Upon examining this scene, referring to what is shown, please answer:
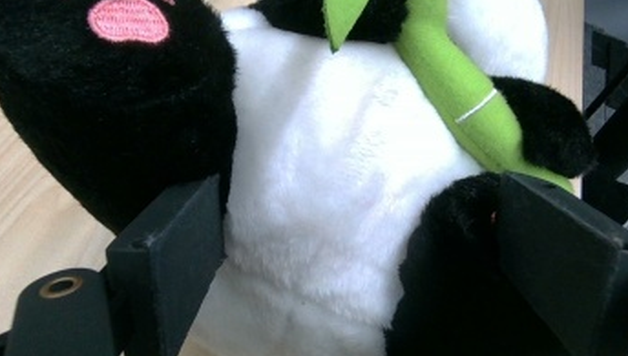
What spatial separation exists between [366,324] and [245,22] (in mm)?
88

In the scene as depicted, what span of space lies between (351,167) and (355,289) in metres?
0.030

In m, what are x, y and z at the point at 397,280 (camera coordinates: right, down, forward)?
(0.021, 0.026, 0.100)

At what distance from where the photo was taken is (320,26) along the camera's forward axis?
106mm

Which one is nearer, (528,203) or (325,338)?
(528,203)

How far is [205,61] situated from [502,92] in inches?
3.06

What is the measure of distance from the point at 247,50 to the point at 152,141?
42 mm

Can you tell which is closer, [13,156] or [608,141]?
[13,156]

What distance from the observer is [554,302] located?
2.79 inches

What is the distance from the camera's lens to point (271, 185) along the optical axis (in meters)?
0.097

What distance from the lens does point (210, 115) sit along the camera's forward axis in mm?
83

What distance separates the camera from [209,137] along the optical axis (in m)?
0.079

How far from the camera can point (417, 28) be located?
0.347ft

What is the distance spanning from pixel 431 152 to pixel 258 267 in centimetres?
5.2

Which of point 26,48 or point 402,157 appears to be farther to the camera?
point 402,157

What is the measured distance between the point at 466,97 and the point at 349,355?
2.91 inches

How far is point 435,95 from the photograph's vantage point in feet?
0.344

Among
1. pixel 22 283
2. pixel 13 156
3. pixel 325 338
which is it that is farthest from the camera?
pixel 13 156

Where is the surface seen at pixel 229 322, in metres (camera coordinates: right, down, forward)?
(-0.022, 0.038, 0.105)

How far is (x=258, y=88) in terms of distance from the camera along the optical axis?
0.102m

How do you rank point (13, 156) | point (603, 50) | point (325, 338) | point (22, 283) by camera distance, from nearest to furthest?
point (325, 338) < point (22, 283) < point (13, 156) < point (603, 50)

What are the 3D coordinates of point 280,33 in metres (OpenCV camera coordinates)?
(-0.009, -0.039, 0.108)

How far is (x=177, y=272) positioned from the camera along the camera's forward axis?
70 millimetres
